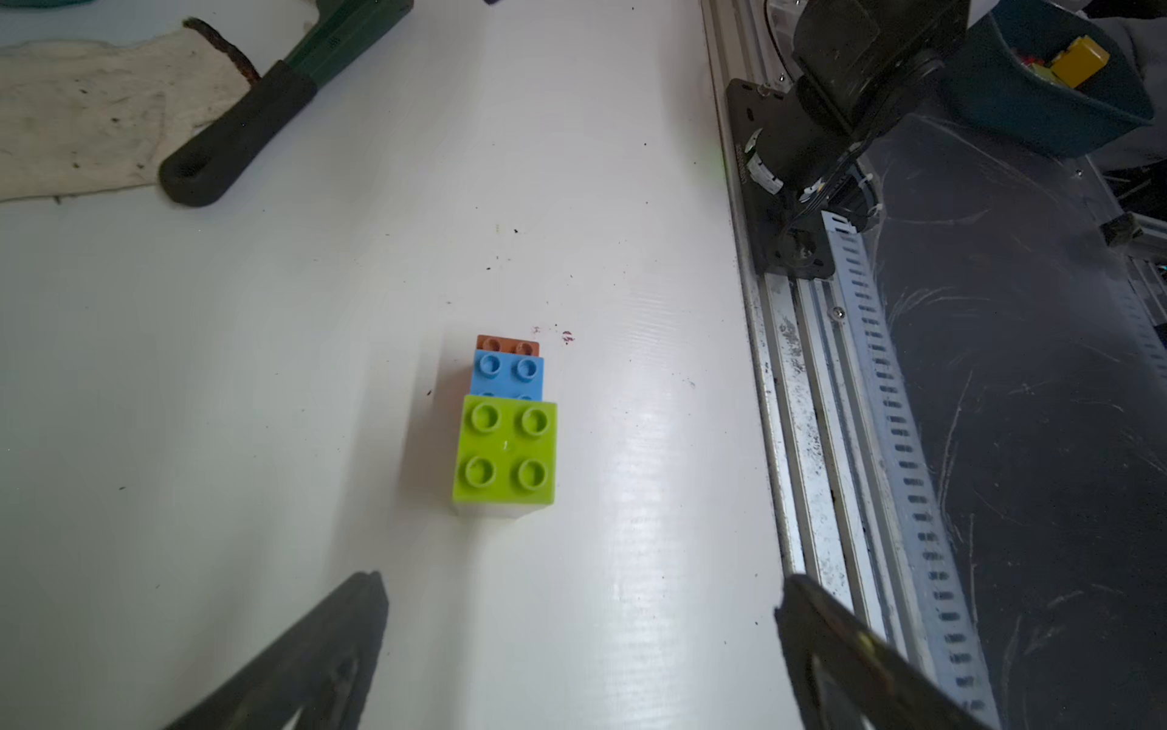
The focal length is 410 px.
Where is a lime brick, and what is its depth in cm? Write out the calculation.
Position in the image: (504, 480)
Opposite edges: (458, 453), (554, 462)
Apparent size = √((554 - 458)² + (462 - 453)²) = 96 px
Physical size ≈ 3.3 cm
Distance = focal length · physical size / apparent size = 410 · 3.3 / 96 = 14.1 cm
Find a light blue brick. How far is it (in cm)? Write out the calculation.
Position in the image: (508, 376)
Opposite edges: (473, 372), (543, 378)
Apparent size = √((543 - 473)² + (378 - 372)²) = 70 px
Physical size ≈ 3.2 cm
Distance = focal length · physical size / apparent size = 410 · 3.2 / 70 = 18.7 cm
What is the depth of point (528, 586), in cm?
20.6
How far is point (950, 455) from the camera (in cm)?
30.2
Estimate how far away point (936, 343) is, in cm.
34.1
